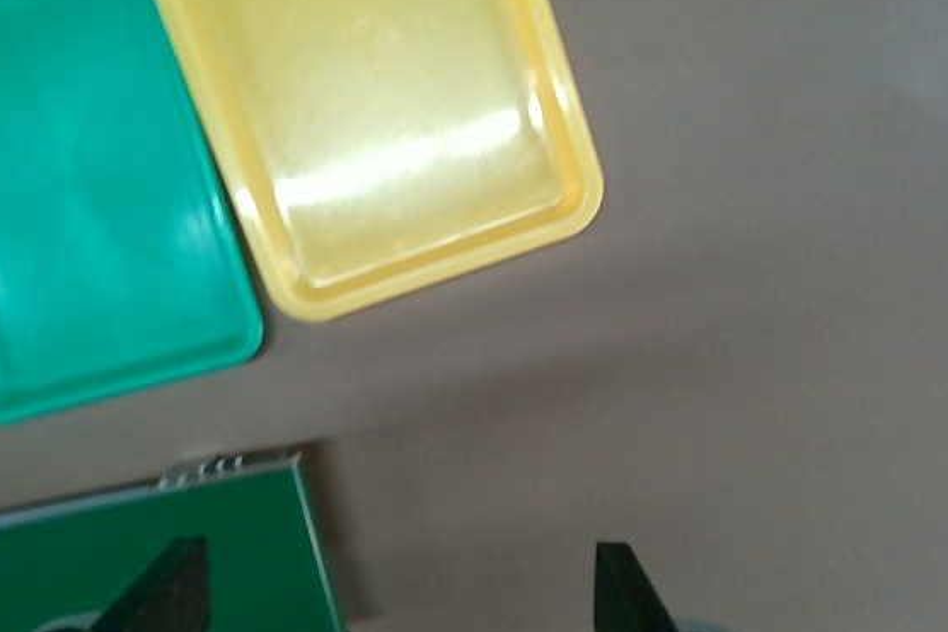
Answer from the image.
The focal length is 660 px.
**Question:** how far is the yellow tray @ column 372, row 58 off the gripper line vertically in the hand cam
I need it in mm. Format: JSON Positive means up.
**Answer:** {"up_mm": 217}

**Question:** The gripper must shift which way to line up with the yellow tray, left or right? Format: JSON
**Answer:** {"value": "left"}

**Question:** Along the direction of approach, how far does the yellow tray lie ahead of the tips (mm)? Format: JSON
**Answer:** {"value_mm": 365}

